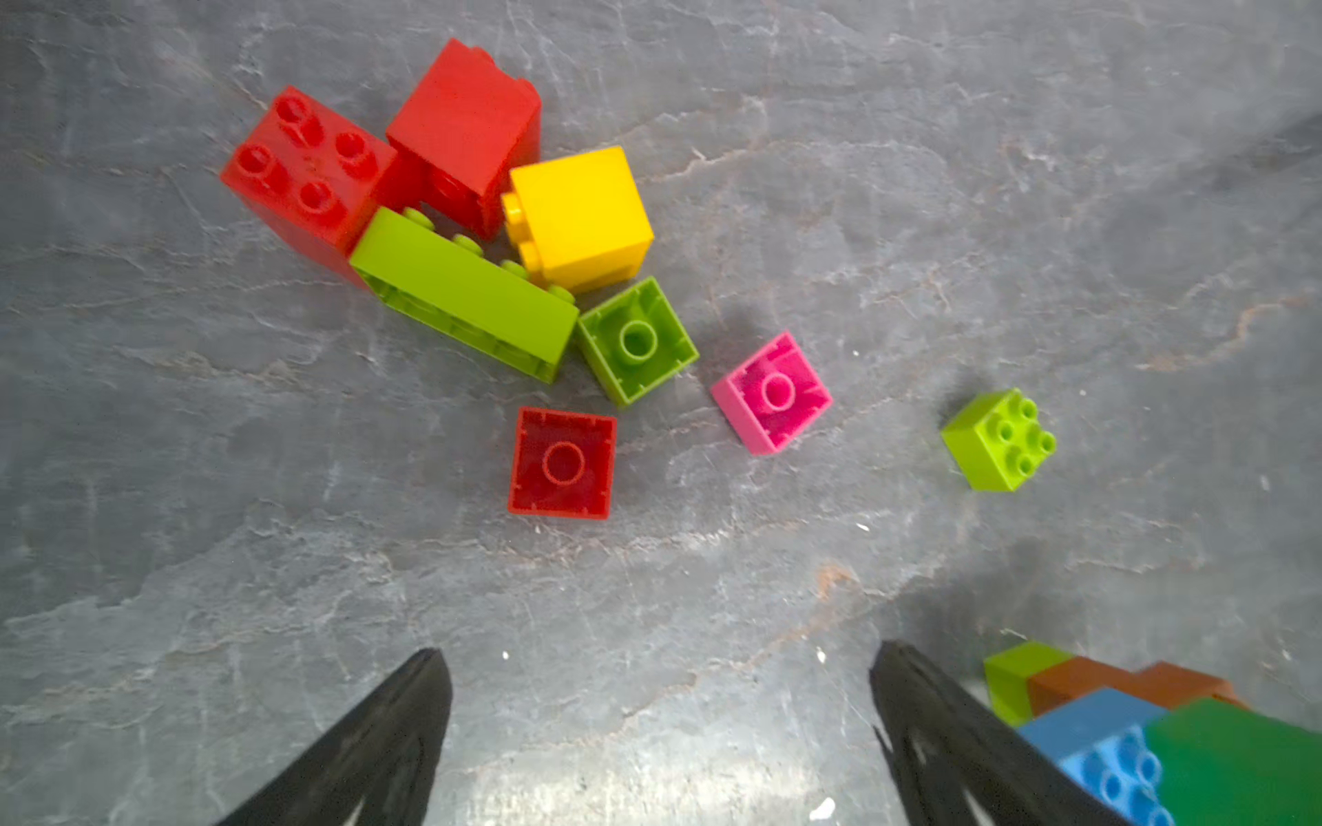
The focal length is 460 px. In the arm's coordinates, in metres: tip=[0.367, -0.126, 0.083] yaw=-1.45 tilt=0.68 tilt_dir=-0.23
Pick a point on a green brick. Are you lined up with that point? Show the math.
Green brick: pixel (434, 279)
Spot straight below the gripper: (600, 597)
Error right in the image ≈ -0.056 m
Error up in the image ≈ 0.093 m
Image right, in the arm's axes = (cos(yaw), sin(yaw)) = (cos(-1.45), sin(-1.45)) = (0.121, -0.993)
Image up, in the arm's axes = (-sin(yaw), cos(yaw)) = (0.993, 0.121)
Move = error right × image right + error up × image up = -0.056 × (0.121, -0.993) + 0.093 × (0.993, 0.121) = (0.086, 0.067) m
New position = tip + move = (0.367, -0.126) + (0.086, 0.067) = (0.453, -0.059) m
Distance to move = √(0.086² + 0.067²) = 0.109 m
Lined up (within 0.02 m)? 0.109 ≥ 0.02, so no
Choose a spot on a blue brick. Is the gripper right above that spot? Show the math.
Blue brick: pixel (1090, 735)
Spot straight below the gripper: (600, 597)
Error right in the image ≈ 0.156 m
Error up in the image ≈ -0.040 m
Image right, in the arm's axes = (cos(yaw), sin(yaw)) = (cos(-1.45), sin(-1.45)) = (0.121, -0.993)
Image up, in the arm's axes = (-sin(yaw), cos(yaw)) = (0.993, 0.121)
Move = error right × image right + error up × image up = 0.156 × (0.121, -0.993) + (-0.040) × (0.993, 0.121) = (-0.021, -0.160) m
New position = tip + move = (0.367, -0.126) + (-0.021, -0.160) = (0.346, -0.286) m
Distance to move = √((-0.021)² + (-0.160)²) = 0.161 m
Lined up (within 0.02 m)? 0.161 ≥ 0.02, so no
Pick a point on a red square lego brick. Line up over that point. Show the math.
Red square lego brick: pixel (567, 442)
Spot straight below the gripper: (600, 597)
Error right in the image ≈ -0.016 m
Error up in the image ≈ 0.050 m
Image right, in the arm's axes = (cos(yaw), sin(yaw)) = (cos(-1.45), sin(-1.45)) = (0.121, -0.993)
Image up, in the arm's axes = (-sin(yaw), cos(yaw)) = (0.993, 0.121)
Move = error right × image right + error up × image up = -0.016 × (0.121, -0.993) + 0.050 × (0.993, 0.121) = (0.048, 0.022) m
New position = tip + move = (0.367, -0.126) + (0.048, 0.022) = (0.415, -0.104) m
Distance to move = √(0.048² + 0.022²) = 0.053 m
Lined up already (within 0.02 m)? 0.053 ≥ 0.02, so no
